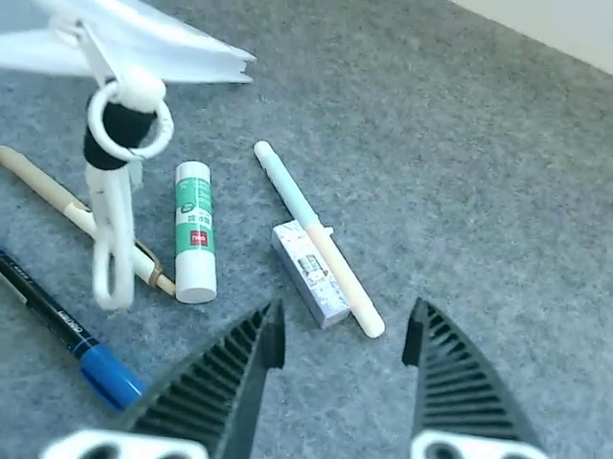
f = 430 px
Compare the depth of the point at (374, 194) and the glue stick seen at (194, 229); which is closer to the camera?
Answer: glue stick seen at (194, 229)
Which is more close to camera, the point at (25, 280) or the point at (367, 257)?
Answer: point at (25, 280)
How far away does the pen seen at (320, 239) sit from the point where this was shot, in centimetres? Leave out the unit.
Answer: 24.1
